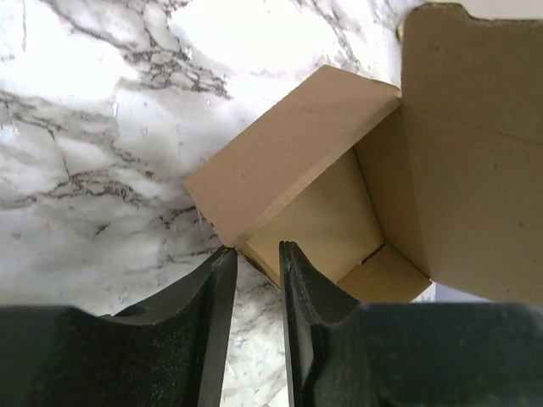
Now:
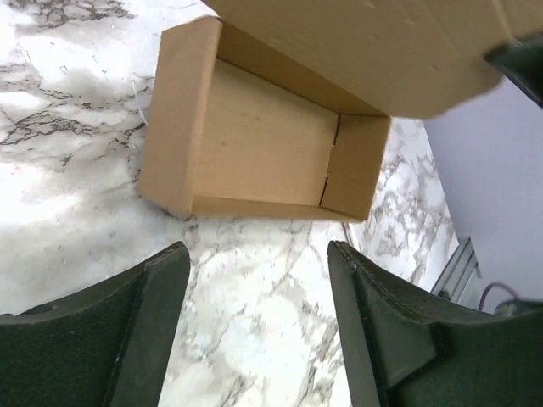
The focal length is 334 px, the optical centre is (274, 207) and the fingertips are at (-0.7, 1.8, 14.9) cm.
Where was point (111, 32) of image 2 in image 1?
[204, 107]
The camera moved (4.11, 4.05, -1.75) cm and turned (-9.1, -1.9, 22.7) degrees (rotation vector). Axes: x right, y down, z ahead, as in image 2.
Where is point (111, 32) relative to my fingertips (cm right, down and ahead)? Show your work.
Same point in image 1: (204, 107)
Lens distortion: small
With the camera's turn undone = (204, 107) rotated by (9.1, 1.9, -22.7) degrees = (166, 84)
Shift in x = 166 - 111 = 55 px
Pixels from centre = 166 - 274 = -108 px
Depth = (focal length * move right - pixels from centre * move ahead) / shift = (334 * 4.11 - (-108) * (-1.75)) / 55 = (1372.74 - 189) / 55 = 1183.74 / 55 = 21.5 cm
Right of the camera ~ -10.7 cm
Down from the camera ~ -11.5 cm
Offset = (right, down, depth) - fingertips = (-10.7, -11.5, 21.5) - (-0.7, 1.8, 14.9) = (-10.0, -13.3, 6.6) cm
Between the fingers? no
